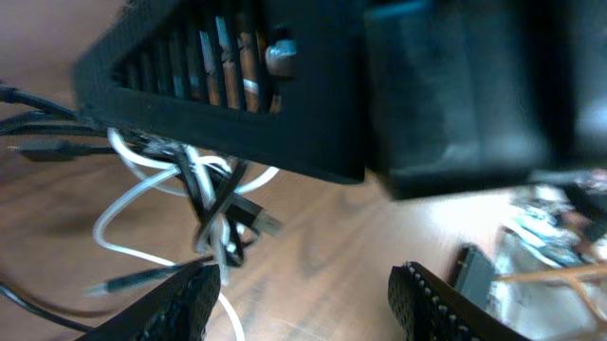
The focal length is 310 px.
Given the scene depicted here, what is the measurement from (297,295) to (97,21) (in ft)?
1.209

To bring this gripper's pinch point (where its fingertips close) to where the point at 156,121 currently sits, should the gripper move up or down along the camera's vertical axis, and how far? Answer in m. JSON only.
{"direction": "up", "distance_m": 0.045}

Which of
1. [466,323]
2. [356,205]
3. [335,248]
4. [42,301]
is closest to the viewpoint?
[466,323]

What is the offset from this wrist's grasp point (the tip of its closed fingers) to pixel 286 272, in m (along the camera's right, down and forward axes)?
(-0.019, 0.076, 0.239)

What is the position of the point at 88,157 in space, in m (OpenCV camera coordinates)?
(-0.201, -0.012, 0.283)

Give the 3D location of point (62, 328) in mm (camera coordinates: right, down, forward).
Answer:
(-187, 121, 234)

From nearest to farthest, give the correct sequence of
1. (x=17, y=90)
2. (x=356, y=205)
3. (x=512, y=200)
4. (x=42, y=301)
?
1. (x=42, y=301)
2. (x=17, y=90)
3. (x=356, y=205)
4. (x=512, y=200)

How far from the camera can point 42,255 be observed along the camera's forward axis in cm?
24.3

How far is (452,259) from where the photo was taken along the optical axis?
46.1cm

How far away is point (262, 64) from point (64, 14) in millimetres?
379

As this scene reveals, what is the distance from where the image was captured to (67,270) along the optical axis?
9.75 inches

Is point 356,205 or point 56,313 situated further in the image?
point 356,205

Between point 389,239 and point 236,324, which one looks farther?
point 389,239

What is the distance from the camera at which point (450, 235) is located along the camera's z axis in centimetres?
47.7

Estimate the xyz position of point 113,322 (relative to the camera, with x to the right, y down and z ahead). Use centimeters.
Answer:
(-3.7, 2.9, 5.9)

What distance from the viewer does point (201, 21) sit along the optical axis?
0.072 metres

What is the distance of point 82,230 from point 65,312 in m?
0.064

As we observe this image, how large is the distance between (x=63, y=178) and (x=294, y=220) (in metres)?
0.226

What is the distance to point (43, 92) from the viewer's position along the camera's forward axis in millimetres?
284

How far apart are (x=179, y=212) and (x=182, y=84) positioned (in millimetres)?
254

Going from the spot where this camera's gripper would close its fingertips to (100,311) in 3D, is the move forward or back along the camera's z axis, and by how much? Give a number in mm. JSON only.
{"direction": "forward", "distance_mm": 153}

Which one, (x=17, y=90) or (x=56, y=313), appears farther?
(x=17, y=90)

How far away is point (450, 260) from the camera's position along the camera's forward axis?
0.459 m

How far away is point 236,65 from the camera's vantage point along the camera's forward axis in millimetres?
71

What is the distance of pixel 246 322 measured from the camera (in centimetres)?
29.7

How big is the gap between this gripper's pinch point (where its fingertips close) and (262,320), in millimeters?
242

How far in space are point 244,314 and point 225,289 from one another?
0.031m
